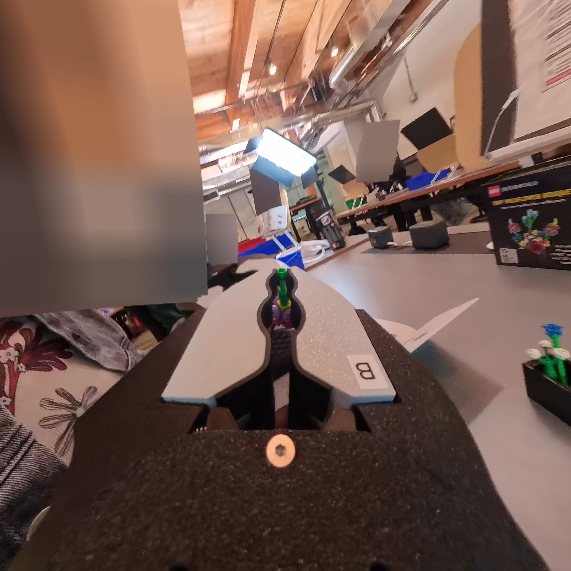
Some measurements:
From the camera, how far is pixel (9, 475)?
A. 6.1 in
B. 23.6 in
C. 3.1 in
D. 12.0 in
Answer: A. 6.1 in
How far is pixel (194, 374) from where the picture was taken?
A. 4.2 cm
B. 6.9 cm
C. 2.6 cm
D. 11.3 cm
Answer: B. 6.9 cm
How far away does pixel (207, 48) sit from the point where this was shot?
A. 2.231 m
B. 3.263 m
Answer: B. 3.263 m
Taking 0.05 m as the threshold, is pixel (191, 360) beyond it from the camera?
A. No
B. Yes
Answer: B. Yes
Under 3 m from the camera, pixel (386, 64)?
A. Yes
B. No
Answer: B. No
